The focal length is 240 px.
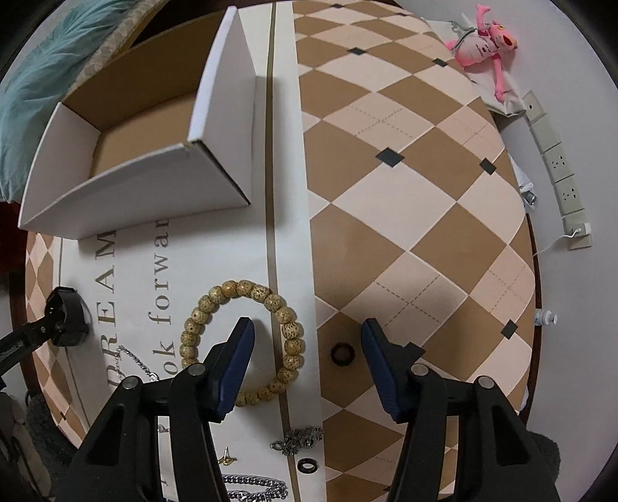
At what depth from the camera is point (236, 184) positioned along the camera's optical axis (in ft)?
0.352

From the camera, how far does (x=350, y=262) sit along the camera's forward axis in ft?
0.426

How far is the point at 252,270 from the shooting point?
0.132 metres

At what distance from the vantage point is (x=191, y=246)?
0.135 meters

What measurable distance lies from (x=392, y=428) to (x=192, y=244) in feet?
0.568

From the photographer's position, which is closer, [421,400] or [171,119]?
[421,400]

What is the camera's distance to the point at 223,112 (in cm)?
8.2

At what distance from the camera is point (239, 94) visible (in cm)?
10.3

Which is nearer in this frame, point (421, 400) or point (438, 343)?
point (421, 400)

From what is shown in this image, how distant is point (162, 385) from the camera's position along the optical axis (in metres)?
0.066

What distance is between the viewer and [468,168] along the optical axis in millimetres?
131

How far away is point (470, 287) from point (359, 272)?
0.247 ft

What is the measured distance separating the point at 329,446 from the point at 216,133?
180 mm

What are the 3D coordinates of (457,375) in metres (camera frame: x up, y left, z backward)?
(-0.073, -0.098, -0.120)

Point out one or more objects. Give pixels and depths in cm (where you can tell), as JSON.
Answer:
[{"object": "checkered tablecloth", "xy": [425, 212], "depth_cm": 13.0}, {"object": "open box", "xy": [146, 135], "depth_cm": 14.4}, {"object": "power strip", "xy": [556, 162]}, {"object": "watch", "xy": [67, 320]}, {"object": "metal pendant", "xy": [299, 440], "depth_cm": 12.0}, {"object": "wooden bead bracelet", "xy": [260, 293]}]

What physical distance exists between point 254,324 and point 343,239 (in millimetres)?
68

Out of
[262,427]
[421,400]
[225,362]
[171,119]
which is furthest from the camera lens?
[171,119]

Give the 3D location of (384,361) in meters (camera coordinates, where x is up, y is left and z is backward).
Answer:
(-0.037, -0.029, -0.081)
